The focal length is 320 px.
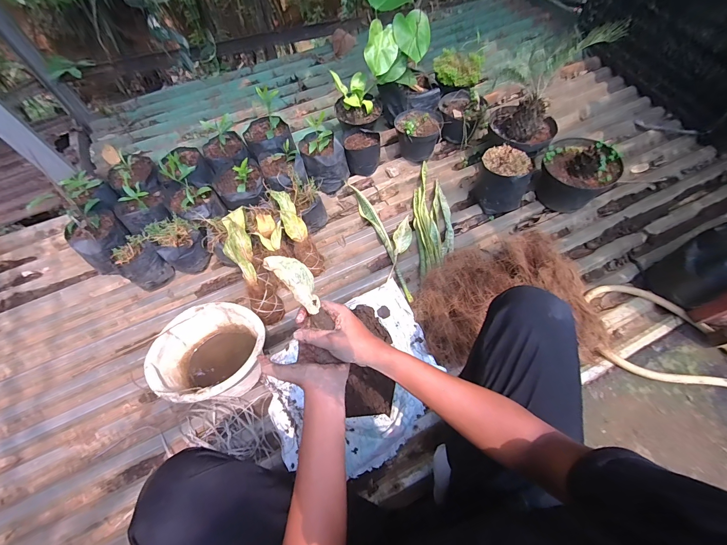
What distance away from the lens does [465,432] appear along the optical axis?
1.420 feet

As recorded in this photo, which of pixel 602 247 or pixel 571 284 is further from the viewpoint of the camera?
pixel 602 247

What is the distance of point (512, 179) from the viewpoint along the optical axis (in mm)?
921

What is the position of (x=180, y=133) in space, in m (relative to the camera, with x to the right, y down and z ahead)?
(-0.763, -0.581, 1.322)

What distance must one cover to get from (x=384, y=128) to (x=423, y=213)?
0.53 m

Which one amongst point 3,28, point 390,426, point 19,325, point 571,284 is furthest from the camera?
point 3,28

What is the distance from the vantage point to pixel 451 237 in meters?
1.00

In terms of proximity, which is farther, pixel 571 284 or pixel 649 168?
pixel 649 168

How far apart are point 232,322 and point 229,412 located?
22.0 cm

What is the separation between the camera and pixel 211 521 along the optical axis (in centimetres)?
37.6

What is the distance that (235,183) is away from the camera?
1.02 m

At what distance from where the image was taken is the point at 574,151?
969mm

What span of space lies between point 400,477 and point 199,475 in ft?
1.61

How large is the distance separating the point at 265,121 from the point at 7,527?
1.26 meters

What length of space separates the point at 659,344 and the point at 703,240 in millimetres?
272

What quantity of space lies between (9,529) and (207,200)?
89.8 centimetres

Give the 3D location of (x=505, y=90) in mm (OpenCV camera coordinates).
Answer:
(603, -770, 1342)

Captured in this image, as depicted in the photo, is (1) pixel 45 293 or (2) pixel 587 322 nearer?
(2) pixel 587 322

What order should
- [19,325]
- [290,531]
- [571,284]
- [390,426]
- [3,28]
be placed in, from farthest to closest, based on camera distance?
[3,28] > [19,325] > [571,284] > [390,426] > [290,531]

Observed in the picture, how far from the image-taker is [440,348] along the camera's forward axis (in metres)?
0.80

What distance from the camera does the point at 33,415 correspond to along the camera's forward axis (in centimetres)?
81.4

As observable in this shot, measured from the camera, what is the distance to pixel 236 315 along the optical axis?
2.561ft

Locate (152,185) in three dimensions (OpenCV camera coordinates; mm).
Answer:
(-694, -287, 1044)
